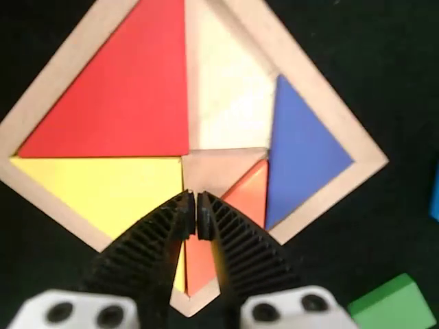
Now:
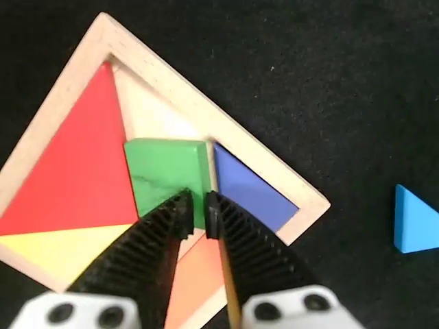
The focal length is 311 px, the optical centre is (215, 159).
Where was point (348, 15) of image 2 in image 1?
out of view
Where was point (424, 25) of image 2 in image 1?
out of view
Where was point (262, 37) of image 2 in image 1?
out of view
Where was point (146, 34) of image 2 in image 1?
out of view
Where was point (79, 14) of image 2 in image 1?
out of view
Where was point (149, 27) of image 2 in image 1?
out of view
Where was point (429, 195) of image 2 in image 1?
out of view
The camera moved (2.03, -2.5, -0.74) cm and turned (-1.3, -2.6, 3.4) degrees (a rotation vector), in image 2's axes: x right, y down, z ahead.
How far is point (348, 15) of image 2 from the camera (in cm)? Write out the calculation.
In image 1: out of view, so can't triangulate
Estimated depth ~ 12.6 cm
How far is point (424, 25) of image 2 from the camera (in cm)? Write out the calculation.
In image 1: out of view, so can't triangulate
Estimated depth ~ 12.7 cm
